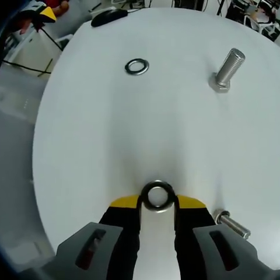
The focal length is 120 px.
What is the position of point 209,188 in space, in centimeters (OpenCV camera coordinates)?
(7.4, 5.3, 11.3)

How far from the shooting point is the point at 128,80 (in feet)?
0.502

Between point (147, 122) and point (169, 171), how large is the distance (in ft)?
0.192

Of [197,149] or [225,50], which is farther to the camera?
[225,50]

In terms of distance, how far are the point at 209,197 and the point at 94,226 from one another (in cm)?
11.8

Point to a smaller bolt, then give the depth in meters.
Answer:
(231,224), 0.074 meters

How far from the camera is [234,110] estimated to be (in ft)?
0.412

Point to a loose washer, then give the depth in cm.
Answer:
[136, 66], 15.7 cm

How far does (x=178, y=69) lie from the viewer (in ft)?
0.486

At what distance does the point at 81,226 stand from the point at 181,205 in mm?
134

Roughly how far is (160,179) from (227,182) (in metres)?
0.081

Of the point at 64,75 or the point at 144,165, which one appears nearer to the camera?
the point at 144,165

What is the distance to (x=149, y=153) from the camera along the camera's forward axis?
0.130 m

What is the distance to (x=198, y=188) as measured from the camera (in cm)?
11.5

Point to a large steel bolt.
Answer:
(227, 70)

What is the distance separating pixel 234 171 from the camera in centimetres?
11.1

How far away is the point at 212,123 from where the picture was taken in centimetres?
12.7

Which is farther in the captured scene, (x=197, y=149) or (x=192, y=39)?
(x=192, y=39)

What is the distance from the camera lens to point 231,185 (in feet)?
0.356

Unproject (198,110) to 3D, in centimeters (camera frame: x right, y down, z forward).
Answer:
(6.9, -3.6, 13.2)
